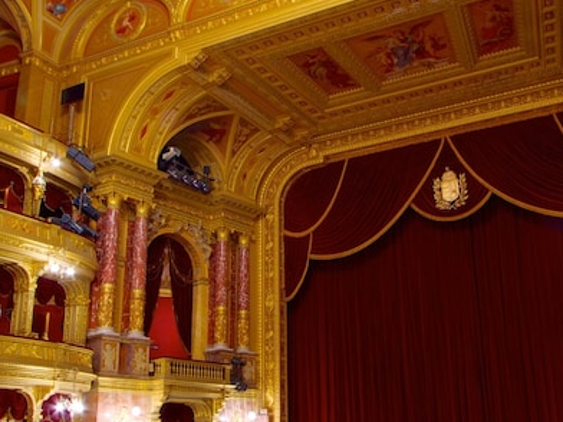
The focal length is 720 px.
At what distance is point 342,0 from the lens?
51.3 feet

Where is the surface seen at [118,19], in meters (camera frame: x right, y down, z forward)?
(-4.07, -4.83, 19.05)

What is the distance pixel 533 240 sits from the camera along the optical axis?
1857 centimetres

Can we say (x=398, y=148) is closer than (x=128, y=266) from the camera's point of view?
No

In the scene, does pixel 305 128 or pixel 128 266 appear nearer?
pixel 128 266

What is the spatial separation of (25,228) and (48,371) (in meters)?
3.11

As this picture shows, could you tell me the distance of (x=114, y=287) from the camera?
1687 cm

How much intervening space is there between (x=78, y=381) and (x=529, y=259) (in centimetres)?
1152

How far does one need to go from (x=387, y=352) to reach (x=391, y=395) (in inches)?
46.3

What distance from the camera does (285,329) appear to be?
20.6 metres

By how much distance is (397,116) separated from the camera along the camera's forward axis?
67.0 ft

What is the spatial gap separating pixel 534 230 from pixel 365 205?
4712mm

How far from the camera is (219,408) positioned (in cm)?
1803

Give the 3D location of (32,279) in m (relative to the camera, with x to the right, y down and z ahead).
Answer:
(-5.37, 1.52, 16.10)

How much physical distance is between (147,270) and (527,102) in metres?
11.0

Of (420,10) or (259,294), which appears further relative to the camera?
(259,294)

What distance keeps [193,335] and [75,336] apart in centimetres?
371

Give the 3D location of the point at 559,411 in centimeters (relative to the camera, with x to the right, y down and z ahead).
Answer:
(687, 494, 1690)

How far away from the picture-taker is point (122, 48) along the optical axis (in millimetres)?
18655

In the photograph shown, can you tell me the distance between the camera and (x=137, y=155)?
1812 centimetres

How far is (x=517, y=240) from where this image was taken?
18775 mm
